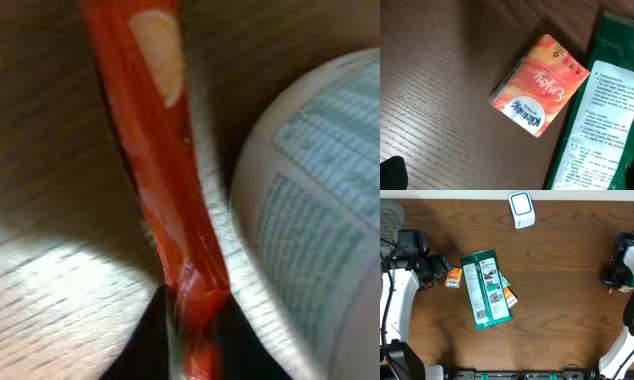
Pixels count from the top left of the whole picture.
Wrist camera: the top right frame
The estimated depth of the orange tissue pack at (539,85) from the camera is 20.2 centimeters.
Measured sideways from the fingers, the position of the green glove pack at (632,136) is 10.9 centimeters right.
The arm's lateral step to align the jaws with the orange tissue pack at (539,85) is 2.2 centimeters right.
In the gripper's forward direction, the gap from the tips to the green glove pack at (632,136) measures 10.7 centimeters.
